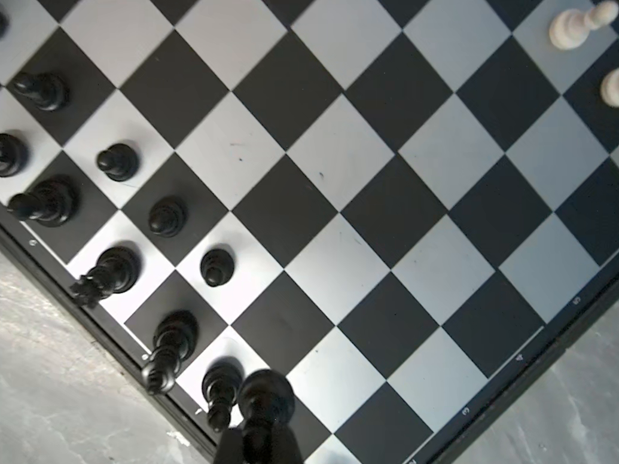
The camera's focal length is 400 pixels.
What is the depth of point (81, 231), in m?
0.184
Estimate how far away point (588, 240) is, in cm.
19.1
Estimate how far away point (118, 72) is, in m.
0.179
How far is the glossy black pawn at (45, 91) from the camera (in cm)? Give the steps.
Real size ≈ 2.1 cm
Edges: (13, 91), (67, 92)
Apparent size = √((67 − 13)² + (92 − 91)²) = 54 px
Distance = focal length × real size / apparent size = 400 × 2.1 / 54 = 15.6 cm
